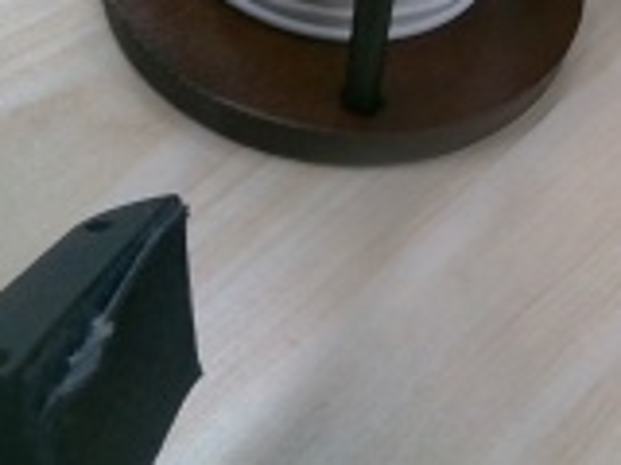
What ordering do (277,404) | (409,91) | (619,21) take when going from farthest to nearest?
(619,21) > (409,91) > (277,404)

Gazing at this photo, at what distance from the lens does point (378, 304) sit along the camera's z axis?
0.498ft

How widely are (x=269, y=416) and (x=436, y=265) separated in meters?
0.04

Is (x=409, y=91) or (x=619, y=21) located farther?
(x=619, y=21)

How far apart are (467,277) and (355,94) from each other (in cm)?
4.0

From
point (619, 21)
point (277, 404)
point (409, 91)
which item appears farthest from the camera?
point (619, 21)

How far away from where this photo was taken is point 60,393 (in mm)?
70

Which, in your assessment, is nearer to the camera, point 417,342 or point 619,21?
point 417,342

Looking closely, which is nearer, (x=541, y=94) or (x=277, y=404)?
(x=277, y=404)

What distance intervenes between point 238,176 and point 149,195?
0.055 ft

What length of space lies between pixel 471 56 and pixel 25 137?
0.289ft

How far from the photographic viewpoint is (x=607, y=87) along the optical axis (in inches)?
7.21

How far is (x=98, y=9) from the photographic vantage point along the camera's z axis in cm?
18.2

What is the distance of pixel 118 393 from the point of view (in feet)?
0.26

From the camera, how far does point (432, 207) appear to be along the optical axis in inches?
6.43

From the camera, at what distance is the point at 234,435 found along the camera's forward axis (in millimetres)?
138

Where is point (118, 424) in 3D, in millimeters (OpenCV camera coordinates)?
(-17, 17, 79)

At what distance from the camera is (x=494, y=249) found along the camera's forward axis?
15.9cm

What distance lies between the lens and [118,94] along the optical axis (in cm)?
17.1

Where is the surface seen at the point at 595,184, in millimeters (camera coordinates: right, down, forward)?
(60, -10, 169)

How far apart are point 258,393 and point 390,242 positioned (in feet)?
0.12

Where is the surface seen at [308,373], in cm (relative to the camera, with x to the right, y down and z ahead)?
(0.0, 2.4, 14.4)
